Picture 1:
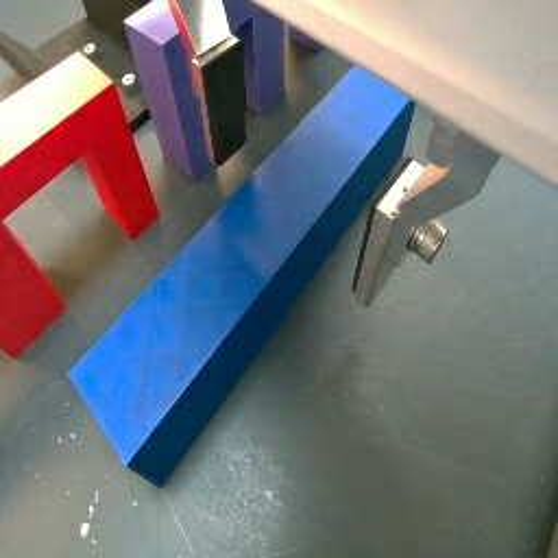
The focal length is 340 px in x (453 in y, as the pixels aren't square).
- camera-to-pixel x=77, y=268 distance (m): 0.189
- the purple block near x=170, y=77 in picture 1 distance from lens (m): 0.168
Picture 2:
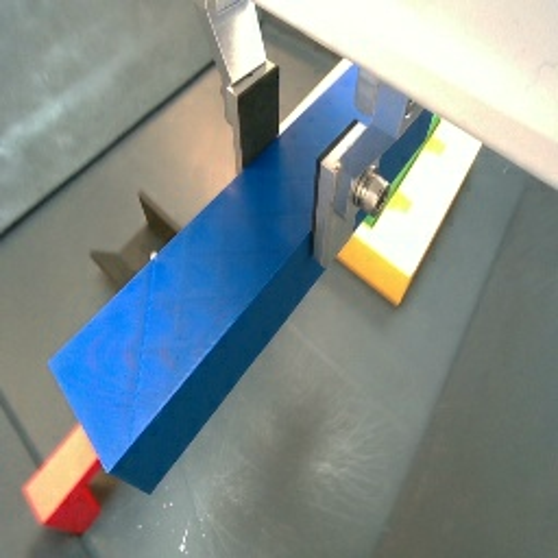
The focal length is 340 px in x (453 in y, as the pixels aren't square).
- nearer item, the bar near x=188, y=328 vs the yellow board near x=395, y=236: bar
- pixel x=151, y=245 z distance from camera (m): 0.451
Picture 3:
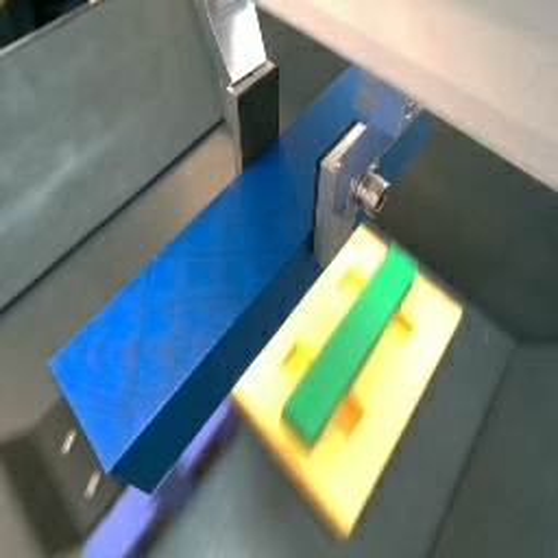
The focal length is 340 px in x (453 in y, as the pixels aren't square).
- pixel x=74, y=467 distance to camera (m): 0.372
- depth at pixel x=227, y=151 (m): 0.593
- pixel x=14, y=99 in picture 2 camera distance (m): 0.468
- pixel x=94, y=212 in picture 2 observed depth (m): 0.485
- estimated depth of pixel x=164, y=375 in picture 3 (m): 0.110
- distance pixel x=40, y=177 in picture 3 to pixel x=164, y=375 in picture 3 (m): 0.490
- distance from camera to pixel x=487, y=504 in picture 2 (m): 0.266
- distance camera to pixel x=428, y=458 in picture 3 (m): 0.382
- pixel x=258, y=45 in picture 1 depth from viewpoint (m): 0.208
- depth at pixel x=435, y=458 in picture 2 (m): 0.318
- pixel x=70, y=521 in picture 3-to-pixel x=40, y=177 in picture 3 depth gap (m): 0.131
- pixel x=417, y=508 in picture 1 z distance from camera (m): 0.135
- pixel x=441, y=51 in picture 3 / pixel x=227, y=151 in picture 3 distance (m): 0.560
